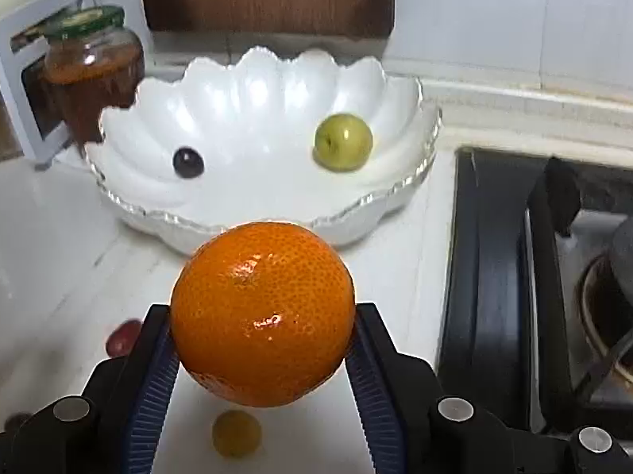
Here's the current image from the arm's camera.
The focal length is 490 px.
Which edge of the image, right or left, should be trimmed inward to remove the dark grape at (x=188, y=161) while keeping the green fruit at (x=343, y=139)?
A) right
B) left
B)
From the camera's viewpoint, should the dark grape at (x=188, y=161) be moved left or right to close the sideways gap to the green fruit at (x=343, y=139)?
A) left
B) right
B)
